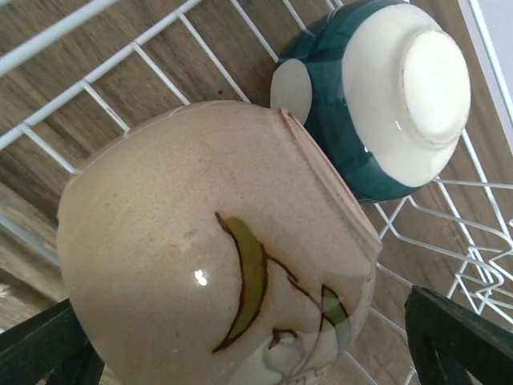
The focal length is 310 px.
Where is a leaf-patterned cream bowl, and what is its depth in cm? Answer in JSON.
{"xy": [218, 248], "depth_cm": 6.8}
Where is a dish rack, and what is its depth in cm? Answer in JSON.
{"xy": [483, 294], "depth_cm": 35.4}
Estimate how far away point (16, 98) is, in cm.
13.0
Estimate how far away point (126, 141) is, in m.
0.079
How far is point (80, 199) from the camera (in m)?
0.074
